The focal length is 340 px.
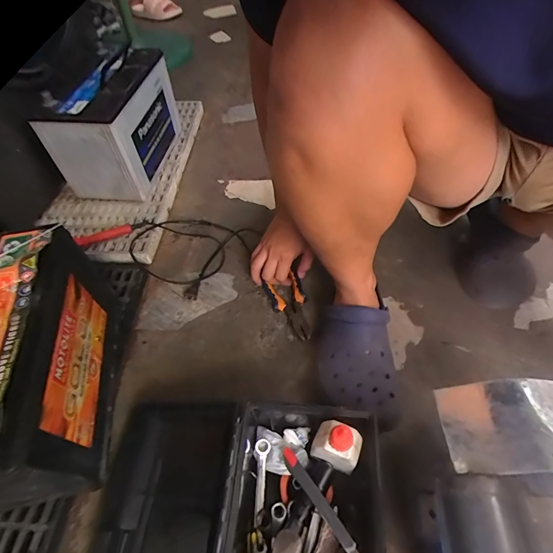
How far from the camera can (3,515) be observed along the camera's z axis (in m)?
0.437

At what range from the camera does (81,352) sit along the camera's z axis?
453mm

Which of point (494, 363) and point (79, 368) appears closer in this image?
point (79, 368)

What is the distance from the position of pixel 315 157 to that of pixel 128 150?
55.0 cm

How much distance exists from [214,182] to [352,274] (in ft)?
1.683

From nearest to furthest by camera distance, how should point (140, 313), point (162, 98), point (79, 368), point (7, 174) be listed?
point (79, 368) → point (7, 174) → point (140, 313) → point (162, 98)

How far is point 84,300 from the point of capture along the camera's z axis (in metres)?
0.488

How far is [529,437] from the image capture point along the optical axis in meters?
0.330

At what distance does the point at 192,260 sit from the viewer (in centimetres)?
71.4

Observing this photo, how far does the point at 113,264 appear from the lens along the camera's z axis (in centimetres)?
68.2

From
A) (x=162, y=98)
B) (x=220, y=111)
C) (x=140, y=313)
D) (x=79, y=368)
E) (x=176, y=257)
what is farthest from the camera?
(x=220, y=111)

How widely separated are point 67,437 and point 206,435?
17.7 centimetres

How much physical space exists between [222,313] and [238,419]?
0.235 meters

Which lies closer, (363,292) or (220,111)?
(363,292)

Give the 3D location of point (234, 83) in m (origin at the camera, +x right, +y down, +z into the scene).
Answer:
(-0.151, -0.686, 1.220)

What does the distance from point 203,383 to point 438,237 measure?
52.7 centimetres

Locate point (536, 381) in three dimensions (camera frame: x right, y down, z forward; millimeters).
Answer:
(277, 112, 365)

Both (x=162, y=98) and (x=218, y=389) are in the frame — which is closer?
(x=218, y=389)

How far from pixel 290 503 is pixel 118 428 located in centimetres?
27.8

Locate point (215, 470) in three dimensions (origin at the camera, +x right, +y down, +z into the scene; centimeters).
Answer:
(-8.5, 27.0, 47.5)

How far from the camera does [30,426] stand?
0.338 meters

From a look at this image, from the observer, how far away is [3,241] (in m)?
0.443

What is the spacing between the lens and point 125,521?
441 millimetres
